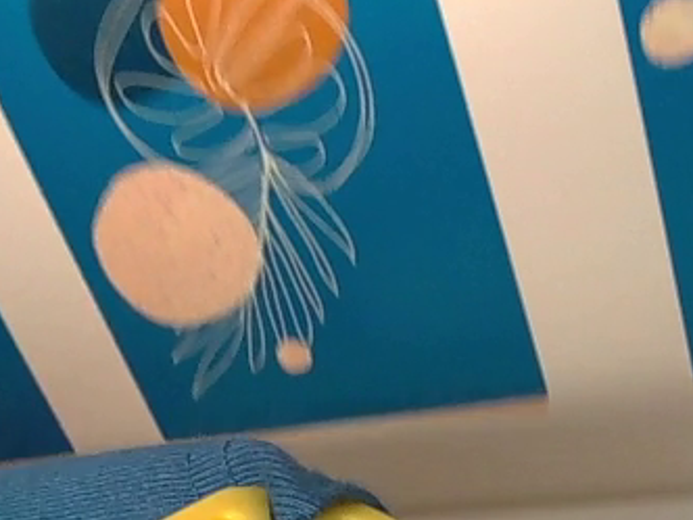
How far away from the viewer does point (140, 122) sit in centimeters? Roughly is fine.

73

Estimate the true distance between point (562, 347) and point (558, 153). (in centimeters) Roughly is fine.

18

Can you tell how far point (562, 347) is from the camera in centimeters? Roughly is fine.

75

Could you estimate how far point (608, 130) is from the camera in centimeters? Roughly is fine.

65

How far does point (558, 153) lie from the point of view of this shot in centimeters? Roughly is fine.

67

